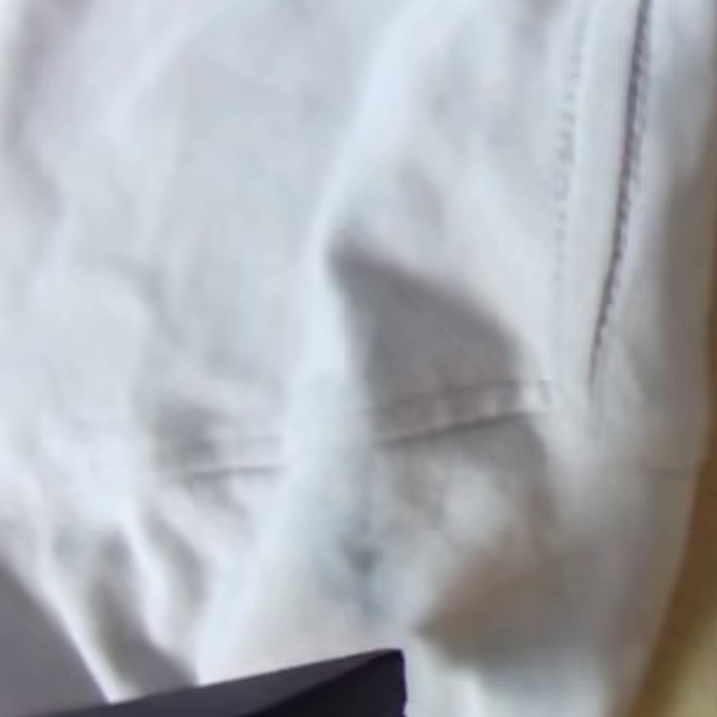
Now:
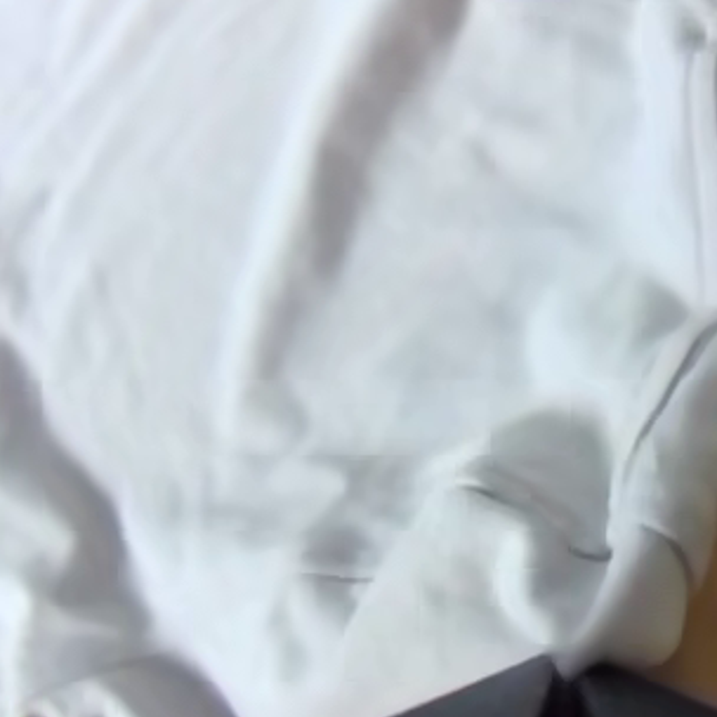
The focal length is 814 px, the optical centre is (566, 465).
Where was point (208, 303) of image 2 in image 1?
out of view
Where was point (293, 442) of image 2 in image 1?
[45, 235]
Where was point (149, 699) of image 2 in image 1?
out of view
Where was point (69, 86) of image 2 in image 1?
out of view
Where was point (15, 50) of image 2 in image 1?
out of view
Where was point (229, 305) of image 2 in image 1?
out of view
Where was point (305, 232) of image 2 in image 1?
out of view
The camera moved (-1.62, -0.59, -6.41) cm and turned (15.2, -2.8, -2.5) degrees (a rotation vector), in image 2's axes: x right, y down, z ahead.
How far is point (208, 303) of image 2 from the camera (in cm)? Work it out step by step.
In image 1: out of view, so can't triangulate
Estimated depth ≈ 19.7 cm
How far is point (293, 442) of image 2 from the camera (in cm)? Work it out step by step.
In image 1: (45, 235)
Lens distortion: too large to triangulate
Estimated depth ≈ 19.0 cm
